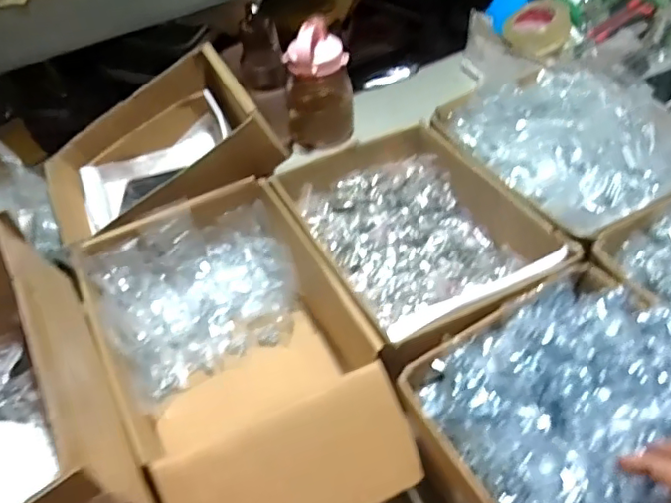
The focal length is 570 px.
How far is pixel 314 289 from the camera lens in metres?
0.676

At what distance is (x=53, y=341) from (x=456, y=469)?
35.9cm

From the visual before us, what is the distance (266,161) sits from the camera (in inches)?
29.91

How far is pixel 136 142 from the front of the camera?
0.856 metres

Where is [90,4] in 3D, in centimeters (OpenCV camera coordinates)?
(-34.3, -34.6, 80.3)

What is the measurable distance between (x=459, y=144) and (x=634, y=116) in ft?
0.751

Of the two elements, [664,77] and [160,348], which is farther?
[664,77]

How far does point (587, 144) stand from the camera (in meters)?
0.761

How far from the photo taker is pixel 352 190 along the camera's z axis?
797 millimetres

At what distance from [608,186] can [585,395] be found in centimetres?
34.4

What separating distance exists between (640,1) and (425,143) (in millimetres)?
571

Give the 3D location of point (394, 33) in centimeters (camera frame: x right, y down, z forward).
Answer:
(12.7, -47.4, 125.7)

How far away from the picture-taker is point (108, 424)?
48.2 centimetres

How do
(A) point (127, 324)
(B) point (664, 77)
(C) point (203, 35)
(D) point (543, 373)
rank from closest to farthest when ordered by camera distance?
(D) point (543, 373) → (A) point (127, 324) → (C) point (203, 35) → (B) point (664, 77)

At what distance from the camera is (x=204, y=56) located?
83.0cm

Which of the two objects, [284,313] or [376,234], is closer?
[284,313]

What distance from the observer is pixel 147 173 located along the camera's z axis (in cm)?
87.2

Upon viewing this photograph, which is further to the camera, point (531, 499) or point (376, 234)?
point (376, 234)

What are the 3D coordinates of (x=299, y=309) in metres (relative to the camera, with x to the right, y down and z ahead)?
(-0.046, 0.075, 0.725)

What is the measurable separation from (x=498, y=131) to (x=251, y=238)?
0.365m

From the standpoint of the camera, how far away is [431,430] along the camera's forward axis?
1.660 feet

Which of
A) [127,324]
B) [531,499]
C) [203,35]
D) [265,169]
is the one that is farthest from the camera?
[203,35]

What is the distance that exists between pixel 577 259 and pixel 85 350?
1.684ft
